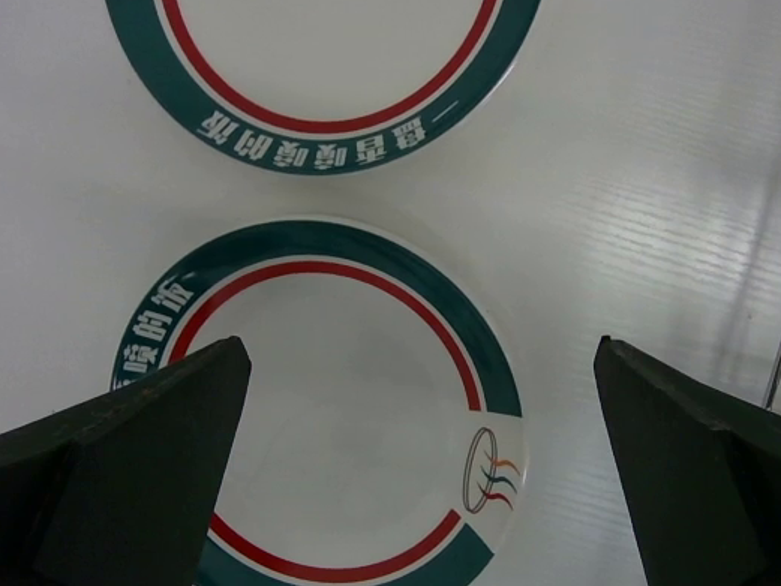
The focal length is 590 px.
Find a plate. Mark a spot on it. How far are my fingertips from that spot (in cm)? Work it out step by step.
Where the fingertips would meet: at (418, 351), depth ≈ 14.9 cm
Plate: at (324, 45), depth ≈ 26.5 cm
Ahead = object depth - fingertip depth = 26.5 - 14.9 = 11.6 cm
Right of the fingertips ≈ -4.8 cm
Down from the fingertips ≈ -12.4 cm
Straight-line distance = √(ahead² + right² + down²) = √(11.6² + (-4.8)² + (-12.4)²) = 17.6 cm
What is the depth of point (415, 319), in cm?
27.2
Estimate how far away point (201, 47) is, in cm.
27.1
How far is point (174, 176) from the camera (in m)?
0.282
